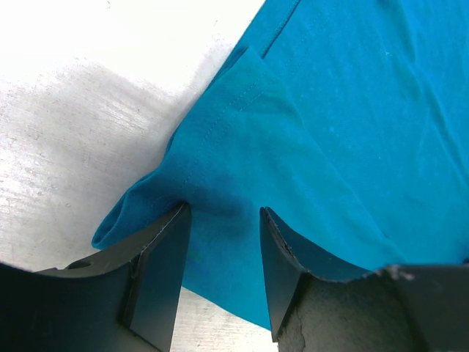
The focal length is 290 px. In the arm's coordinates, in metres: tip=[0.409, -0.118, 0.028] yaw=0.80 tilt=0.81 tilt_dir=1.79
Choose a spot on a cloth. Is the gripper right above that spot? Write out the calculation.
Cloth: pixel (330, 122)
Spot straight below the gripper: (214, 206)
Gap right in the picture ≈ 0.084 m
Gap up in the picture ≈ 0.044 m
Picture right, in the arm's axes = (cos(yaw), sin(yaw)) = (cos(0.80), sin(0.80)) = (0.697, 0.717)
Picture up, in the arm's axes = (-sin(yaw), cos(yaw)) = (-0.717, 0.697)
Move = gap right × picture right + gap up × picture up = 0.084 × (0.697, 0.717) + 0.044 × (-0.717, 0.697) = (0.027, 0.091) m
New position = tip + move = (0.409, -0.118) + (0.027, 0.091) = (0.436, -0.027) m
Distance to move = √(0.027² + 0.091²) = 0.095 m
Lined up (within 0.02 m)? 0.095 ≥ 0.02, so no
